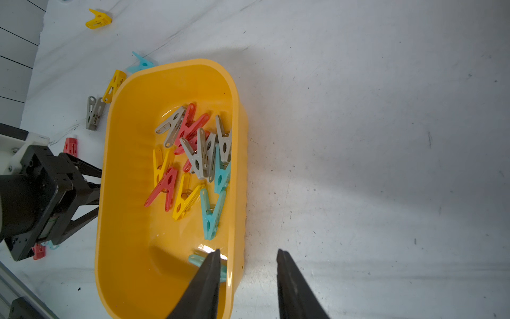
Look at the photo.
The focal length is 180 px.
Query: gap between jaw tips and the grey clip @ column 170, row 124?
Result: 20.9 cm
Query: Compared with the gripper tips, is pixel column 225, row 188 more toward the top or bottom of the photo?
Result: top
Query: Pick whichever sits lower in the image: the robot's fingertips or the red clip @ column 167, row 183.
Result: the robot's fingertips
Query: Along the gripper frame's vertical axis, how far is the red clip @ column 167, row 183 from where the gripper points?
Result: down: 4.4 cm
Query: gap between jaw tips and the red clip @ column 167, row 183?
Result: 18.0 cm
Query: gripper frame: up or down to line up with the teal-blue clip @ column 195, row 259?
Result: down
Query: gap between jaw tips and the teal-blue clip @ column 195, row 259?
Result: 15.1 cm
